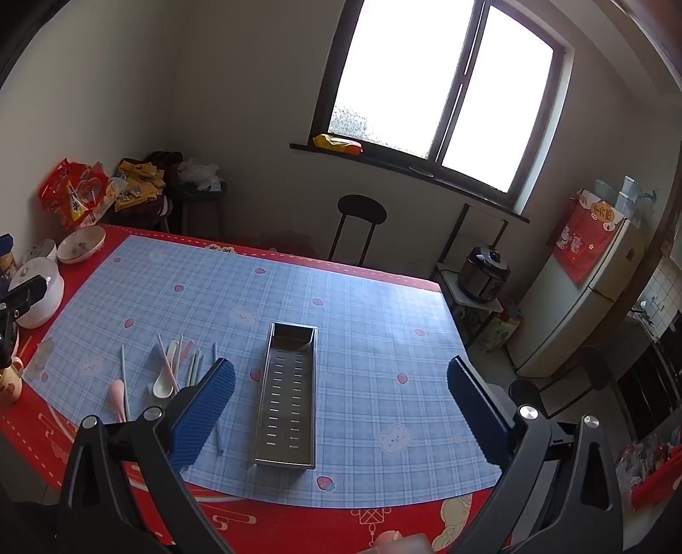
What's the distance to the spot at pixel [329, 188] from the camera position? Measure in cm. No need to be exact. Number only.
136

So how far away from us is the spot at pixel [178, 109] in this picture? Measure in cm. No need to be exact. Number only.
101

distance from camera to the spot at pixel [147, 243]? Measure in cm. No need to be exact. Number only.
66

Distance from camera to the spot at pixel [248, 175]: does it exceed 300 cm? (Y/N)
N

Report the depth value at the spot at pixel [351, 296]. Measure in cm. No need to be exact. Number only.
70

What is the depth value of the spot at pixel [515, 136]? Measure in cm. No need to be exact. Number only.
124

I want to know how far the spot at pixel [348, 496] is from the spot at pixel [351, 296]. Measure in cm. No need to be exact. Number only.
49

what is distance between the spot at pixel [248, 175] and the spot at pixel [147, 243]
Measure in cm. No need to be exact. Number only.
79

